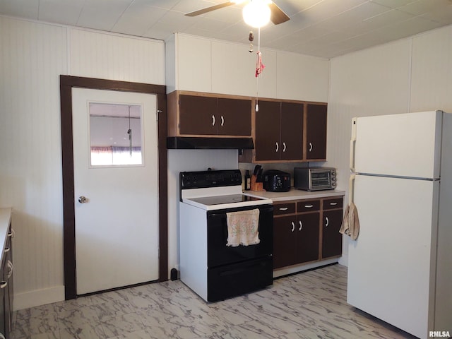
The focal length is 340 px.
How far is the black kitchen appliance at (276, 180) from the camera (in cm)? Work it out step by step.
Endpoints: (262, 180), (290, 180)
True span ≈ 33.0 cm
Span in pixels = 290 - 262 = 28 px
Distance from the camera = focal length · true span / span in pixels = 340 · 33.0 / 28 = 400.7 cm
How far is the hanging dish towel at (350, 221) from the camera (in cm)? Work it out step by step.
Endpoints: (353, 202), (344, 234)
True span ≈ 29.1 cm
Span in pixels = √((353 - 344)² + (234 - 202)²) = 33 px
Distance from the camera = focal length · true span / span in pixels = 340 · 29.1 / 33 = 299.8 cm
